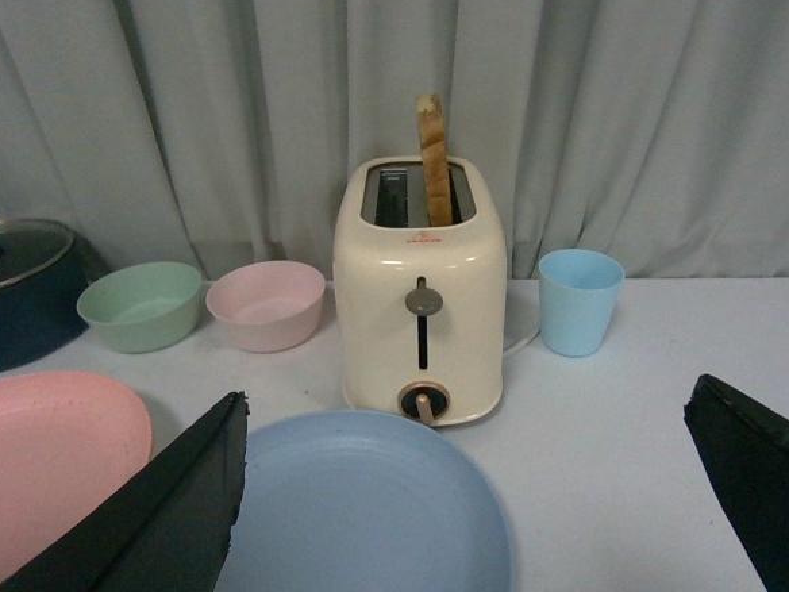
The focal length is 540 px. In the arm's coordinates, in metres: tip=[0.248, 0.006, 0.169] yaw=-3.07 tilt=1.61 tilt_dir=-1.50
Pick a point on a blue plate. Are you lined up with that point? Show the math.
Blue plate: at (361, 500)
Going straight down, the gripper lands: below the picture
Error right in the picture ≈ -0.043 m
Error up in the picture ≈ 0.180 m
Picture right, in the arm's axes = (cos(yaw), sin(yaw)) = (cos(-3.07), sin(-3.07)) = (-0.997, -0.072)
Picture up, in the arm's axes = (-sin(yaw), cos(yaw)) = (0.072, -0.997)
Move = error right * picture right + error up * picture up = -0.043 * (-0.997, -0.072) + 0.180 * (0.072, -0.997) = (0.056, -0.176) m
New position = tip + move = (0.248, 0.006) + (0.056, -0.176) = (0.304, -0.170) m
Distance to move = sqrt(0.056^2 + (-0.176)^2) = 0.185 m
Lined up (within 0.02 m)? 0.185 >= 0.02, so no
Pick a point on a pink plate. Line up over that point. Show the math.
Pink plate: at (57, 437)
Going straight down, the gripper lands: below the picture
Error right in the picture ≈ -0.292 m
Error up in the picture ≈ 0.242 m
Picture right, in the arm's axes = (cos(yaw), sin(yaw)) = (cos(-3.07), sin(-3.07)) = (-0.997, -0.072)
Picture up, in the arm's axes = (-sin(yaw), cos(yaw)) = (0.072, -0.997)
Move = error right * picture right + error up * picture up = -0.292 * (-0.997, -0.072) + 0.242 * (0.072, -0.997) = (0.309, -0.220) m
New position = tip + move = (0.248, 0.006) + (0.309, -0.220) = (0.557, -0.214) m
Distance to move = sqrt(0.309^2 + (-0.220)^2) = 0.379 m
Lined up to begin with (within 0.02 m)? 0.379 >= 0.02, so no
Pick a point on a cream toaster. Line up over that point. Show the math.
Cream toaster: at (420, 288)
Going straight down, the gripper lands: below the picture
Error right in the picture ≈ 0.001 m
Error up in the picture ≈ 0.226 m
Picture right, in the arm's axes = (cos(yaw), sin(yaw)) = (cos(-3.07), sin(-3.07)) = (-0.997, -0.072)
Picture up, in the arm's axes = (-sin(yaw), cos(yaw)) = (0.072, -0.997)
Move = error right * picture right + error up * picture up = 0.001 * (-0.997, -0.072) + 0.226 * (0.072, -0.997) = (0.015, -0.225) m
New position = tip + move = (0.248, 0.006) + (0.015, -0.225) = (0.263, -0.219) m
Distance to move = sqrt(0.015^2 + (-0.225)^2) = 0.225 m
Lined up to begin with (within 0.02 m)? 0.225 >= 0.02, so no
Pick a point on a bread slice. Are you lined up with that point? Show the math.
Bread slice: at (433, 131)
Going straight down, the gripper lands: below the picture
Error right in the picture ≈ 0.014 m
Error up in the picture ≈ 0.327 m
Picture right, in the arm's axes = (cos(yaw), sin(yaw)) = (cos(-3.07), sin(-3.07)) = (-0.997, -0.072)
Picture up, in the arm's axes = (-sin(yaw), cos(yaw)) = (0.072, -0.997)
Move = error right * picture right + error up * picture up = 0.014 * (-0.997, -0.072) + 0.327 * (0.072, -0.997) = (0.010, -0.327) m
New position = tip + move = (0.248, 0.006) + (0.010, -0.327) = (0.258, -0.321) m
Distance to move = sqrt(0.010^2 + (-0.327)^2) = 0.327 m
Lined up (within 0.02 m)? 0.327 >= 0.02, so no
